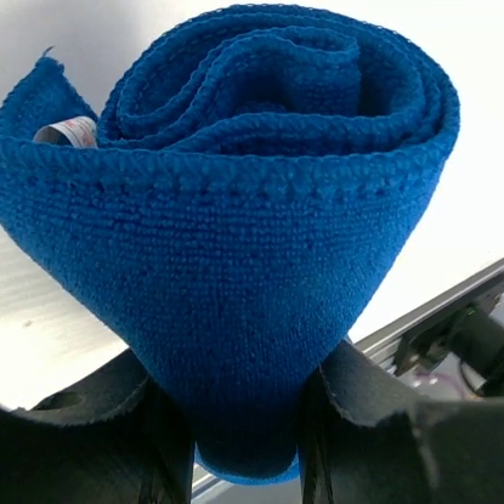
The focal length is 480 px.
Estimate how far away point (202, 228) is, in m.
0.060
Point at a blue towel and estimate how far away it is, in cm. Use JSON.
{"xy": [247, 199], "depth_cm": 5.8}
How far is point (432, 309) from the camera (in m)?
0.496
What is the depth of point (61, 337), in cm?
21.4
